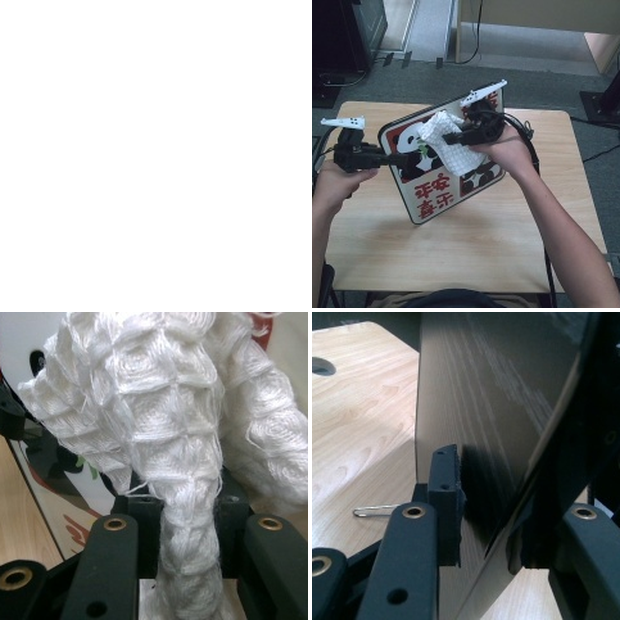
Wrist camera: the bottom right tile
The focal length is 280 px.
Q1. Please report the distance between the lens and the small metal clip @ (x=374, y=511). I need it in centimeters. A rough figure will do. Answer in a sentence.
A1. Looking through the camera, the small metal clip @ (x=374, y=511) is about 31 centimeters away.

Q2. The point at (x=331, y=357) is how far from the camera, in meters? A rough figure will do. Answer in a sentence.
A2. Relative to the camera, the point at (x=331, y=357) sits at a depth of 0.46 meters.

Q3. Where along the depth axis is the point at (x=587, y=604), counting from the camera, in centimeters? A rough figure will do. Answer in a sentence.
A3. The point at (x=587, y=604) appears at a camera distance of 7 centimeters.

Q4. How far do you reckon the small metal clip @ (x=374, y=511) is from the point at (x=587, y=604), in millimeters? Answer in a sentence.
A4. The Euclidean distance from the small metal clip @ (x=374, y=511) to the point at (x=587, y=604) measures 277 millimeters.

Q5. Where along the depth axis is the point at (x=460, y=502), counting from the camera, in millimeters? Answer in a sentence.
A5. From where the picture was taken, the point at (x=460, y=502) is about 92 millimeters away.

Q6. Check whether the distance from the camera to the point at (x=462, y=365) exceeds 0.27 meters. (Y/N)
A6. N

